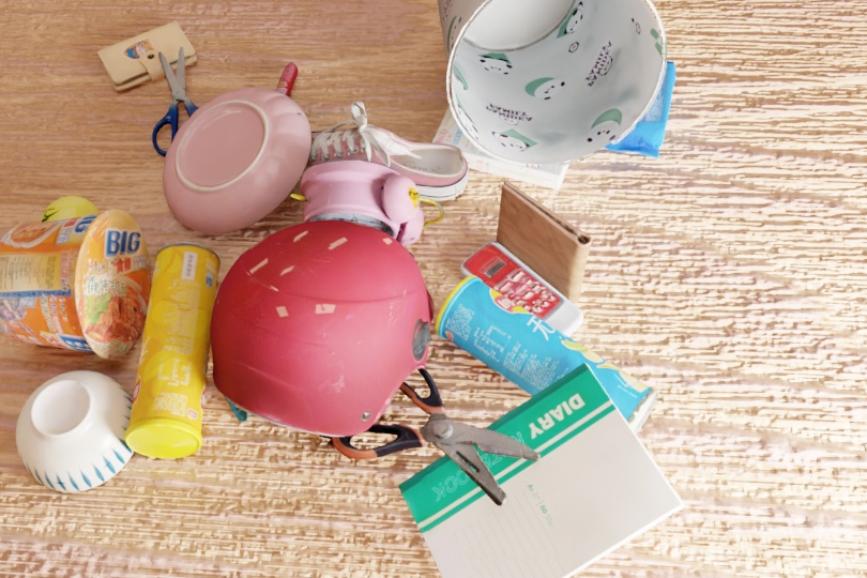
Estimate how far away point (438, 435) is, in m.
0.907
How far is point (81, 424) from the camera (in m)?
0.908
